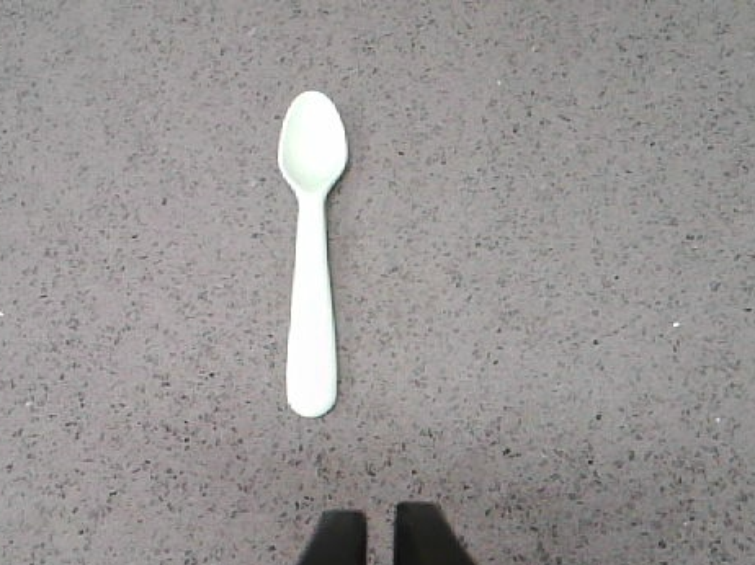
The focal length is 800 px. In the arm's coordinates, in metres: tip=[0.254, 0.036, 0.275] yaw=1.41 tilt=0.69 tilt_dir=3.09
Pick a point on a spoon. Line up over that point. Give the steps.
Spoon: pixel (312, 147)
Going straight down, the gripper lands at: (378, 559)
Offset right in the image ≈ -0.045 m
Offset up in the image ≈ 0.202 m
Image right, in the arm's axes = (cos(yaw), sin(yaw)) = (cos(1.41), sin(1.41)) = (0.160, 0.987)
Image up, in the arm's axes = (-sin(yaw), cos(yaw)) = (-0.987, 0.160)
Move = offset right × image right + offset up × image up = -0.045 × (0.160, 0.987) + 0.202 × (-0.987, 0.160) = (-0.207, -0.012) m
Target = tip + move = (0.254, 0.036) + (-0.207, -0.012) = (0.047, 0.024) m
Length of the move = √((-0.207)² + (-0.012)²) = 0.207 m
Lined up before the move (within 0.02 m)? 0.207 ≥ 0.02, so no
